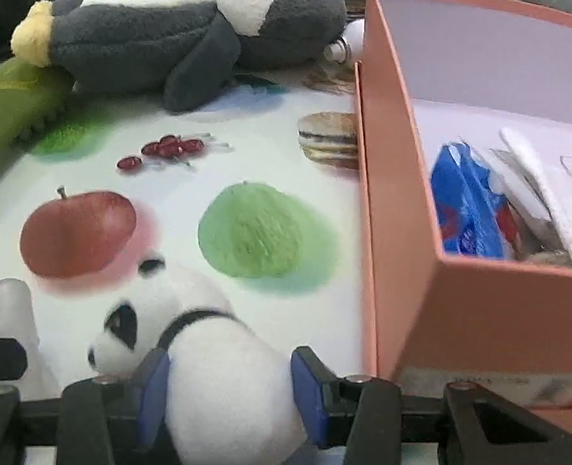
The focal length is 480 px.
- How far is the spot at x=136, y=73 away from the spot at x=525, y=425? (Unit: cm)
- The spot at x=525, y=425 lies at a distance from the spot at x=136, y=73 of about 39.2 centimetres.
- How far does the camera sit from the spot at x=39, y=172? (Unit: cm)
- The distance between the camera and the spot at x=39, y=172 comes out to 34.9 centimetres.
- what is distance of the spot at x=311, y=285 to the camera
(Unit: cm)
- From where the picture was taken, the spot at x=311, y=285 is about 28.2 centimetres away.
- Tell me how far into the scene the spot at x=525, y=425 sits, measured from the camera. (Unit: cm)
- Looking through the camera, the spot at x=525, y=425 is about 7.4 centimetres away.
